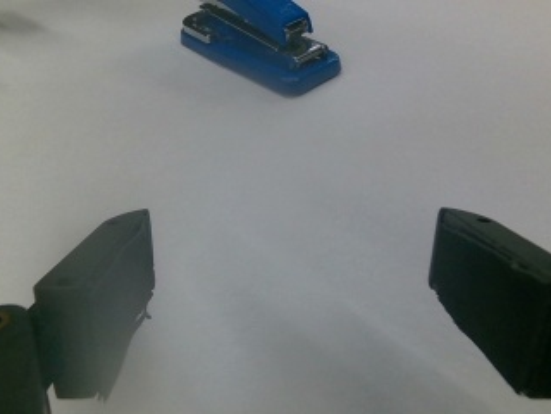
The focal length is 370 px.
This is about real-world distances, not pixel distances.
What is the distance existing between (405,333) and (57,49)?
335 mm

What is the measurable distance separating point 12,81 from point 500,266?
328 millimetres

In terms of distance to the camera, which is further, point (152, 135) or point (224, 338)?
point (152, 135)

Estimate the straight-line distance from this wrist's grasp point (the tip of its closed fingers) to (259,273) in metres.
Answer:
0.043

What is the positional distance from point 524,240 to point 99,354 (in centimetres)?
8.6

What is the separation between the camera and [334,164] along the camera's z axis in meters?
0.190

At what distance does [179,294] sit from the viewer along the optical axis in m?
0.146

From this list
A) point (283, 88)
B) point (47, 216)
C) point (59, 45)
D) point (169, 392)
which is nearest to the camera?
point (169, 392)

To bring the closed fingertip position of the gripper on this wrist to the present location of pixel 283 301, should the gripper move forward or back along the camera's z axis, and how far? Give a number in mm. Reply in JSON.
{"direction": "forward", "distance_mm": 29}

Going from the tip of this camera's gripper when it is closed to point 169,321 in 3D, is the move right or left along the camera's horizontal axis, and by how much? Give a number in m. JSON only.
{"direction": "left", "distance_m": 0.043}

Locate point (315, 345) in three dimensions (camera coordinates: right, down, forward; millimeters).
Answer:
(14, 48, 130)

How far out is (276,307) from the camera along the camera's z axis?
0.459 feet

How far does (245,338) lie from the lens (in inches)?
5.22

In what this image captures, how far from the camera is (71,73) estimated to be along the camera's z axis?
0.893 feet

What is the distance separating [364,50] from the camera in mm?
265

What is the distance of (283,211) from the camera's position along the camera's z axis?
0.171 metres

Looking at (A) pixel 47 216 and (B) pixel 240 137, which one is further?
(B) pixel 240 137

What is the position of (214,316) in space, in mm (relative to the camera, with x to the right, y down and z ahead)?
(-23, 41, 139)

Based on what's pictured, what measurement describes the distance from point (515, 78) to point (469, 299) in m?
0.206

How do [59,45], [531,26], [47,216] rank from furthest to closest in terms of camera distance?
[59,45], [531,26], [47,216]

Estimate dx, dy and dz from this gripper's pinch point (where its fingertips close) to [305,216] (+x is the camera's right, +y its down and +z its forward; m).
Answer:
(0.010, -0.004, 0.056)

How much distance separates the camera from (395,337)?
0.429 feet

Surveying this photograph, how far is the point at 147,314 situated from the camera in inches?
5.46

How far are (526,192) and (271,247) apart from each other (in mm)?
116

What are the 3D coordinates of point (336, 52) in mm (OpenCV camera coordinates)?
(43, -109, 267)

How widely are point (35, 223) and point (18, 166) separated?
0.052 m
